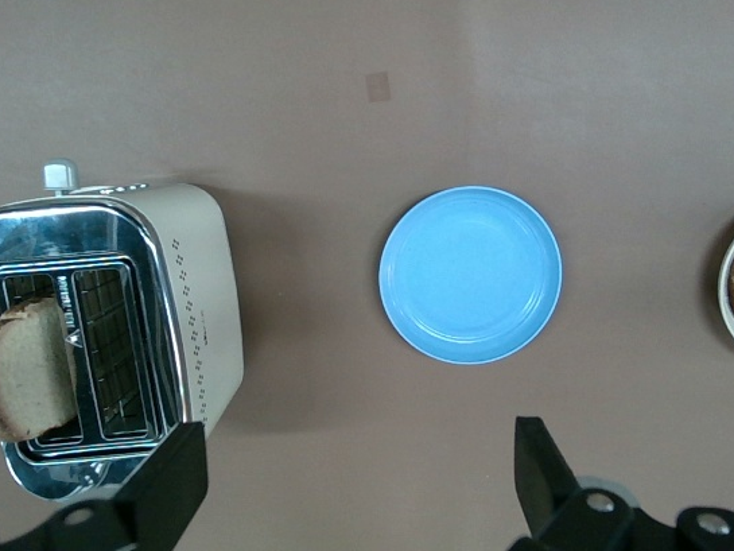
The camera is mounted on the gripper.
> To tow the toaster closer to the centre of the photo, which side of it should the rope be tied to, right or left?
Right.
> If the toaster were nudged away from the picture's centre line, which way would it travel, left or right?
Left.
